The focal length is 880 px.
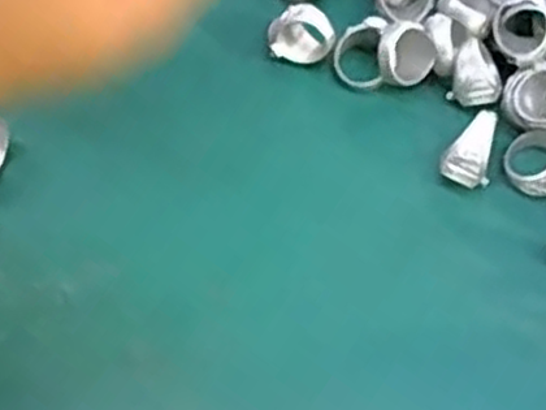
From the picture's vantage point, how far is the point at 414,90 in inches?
14.45

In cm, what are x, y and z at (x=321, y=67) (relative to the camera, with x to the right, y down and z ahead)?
(2.1, -5.7, 37.1)

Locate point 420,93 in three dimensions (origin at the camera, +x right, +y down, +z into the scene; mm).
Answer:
(62, -46, 367)

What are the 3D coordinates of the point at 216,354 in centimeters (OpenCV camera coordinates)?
(-2.1, 5.5, 32.1)

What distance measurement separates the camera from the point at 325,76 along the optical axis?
1.217 ft

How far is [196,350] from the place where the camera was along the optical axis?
1.052 feet

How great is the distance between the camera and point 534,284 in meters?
0.332

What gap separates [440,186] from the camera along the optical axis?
350mm

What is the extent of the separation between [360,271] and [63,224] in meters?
0.114

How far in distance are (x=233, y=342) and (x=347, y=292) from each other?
0.047 meters

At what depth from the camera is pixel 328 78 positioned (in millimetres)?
370

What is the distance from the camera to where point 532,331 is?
324mm

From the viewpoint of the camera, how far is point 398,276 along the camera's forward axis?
33.5 cm

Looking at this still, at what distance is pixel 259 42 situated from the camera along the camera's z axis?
1.234 feet
